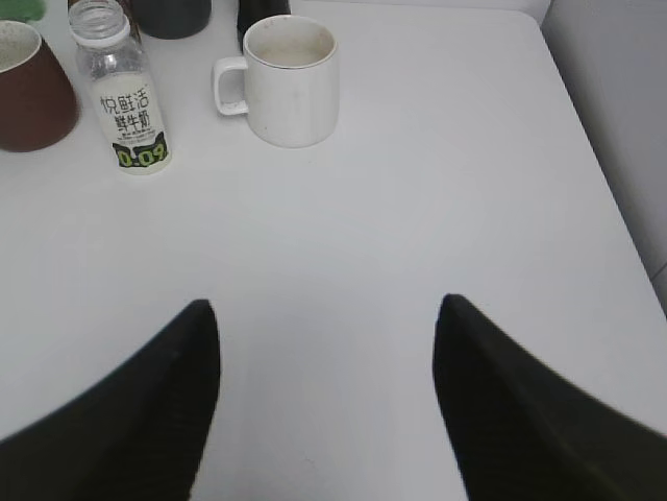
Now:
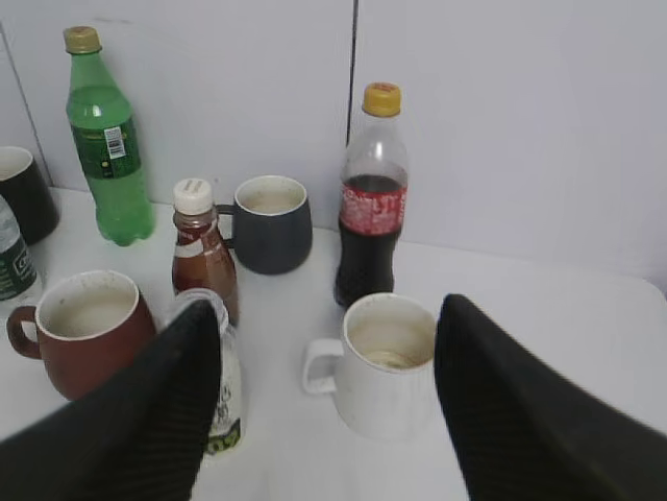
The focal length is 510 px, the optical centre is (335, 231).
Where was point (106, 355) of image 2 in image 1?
[21, 90]
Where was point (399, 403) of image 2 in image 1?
[302, 102]
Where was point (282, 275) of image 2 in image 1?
[188, 39]
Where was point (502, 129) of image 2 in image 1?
out of view
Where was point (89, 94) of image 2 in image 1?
out of view
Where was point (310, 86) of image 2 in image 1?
out of view
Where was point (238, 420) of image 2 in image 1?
[161, 133]
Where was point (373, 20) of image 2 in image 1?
out of view
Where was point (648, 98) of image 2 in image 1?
out of view
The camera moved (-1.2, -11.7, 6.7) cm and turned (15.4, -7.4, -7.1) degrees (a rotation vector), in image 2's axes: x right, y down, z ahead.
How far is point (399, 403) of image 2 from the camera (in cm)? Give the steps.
In image 1: (302, 102)
Lens distortion: small
Corrected for the turn = (302, 102) rotated by (-15.4, 7.4, 7.1) degrees = (376, 243)
Shift in y = 243 − 403 = -160 px
Pixels from centre = 243 − 231 = 12 px
Depth = (focal length × move down − pixels from centre × move ahead) ÷ shift = (510 × (-11.7) − 12 × 6.7) ÷ (-160) = (-5967 − 80.4) ÷ (-160) = -6047.4 ÷ (-160) = 37.8 cm
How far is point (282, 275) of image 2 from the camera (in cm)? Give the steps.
In image 1: (188, 39)
Lens distortion: small
Corrected for the turn = (188, 39) rotated by (-15.4, 7.4, 7.1) degrees = (279, 176)
Shift in y = 176 − 275 = -99 px
Pixels from centre = 176 − 231 = -55 px
Depth = (focal length × move down − pixels from centre × move ahead) ÷ shift = (510 × (-11.7) − (-55) × 6.7) ÷ (-99) = (-5967 − (-368.5)) ÷ (-99) = -5598.5 ÷ (-99) = 56.6 cm
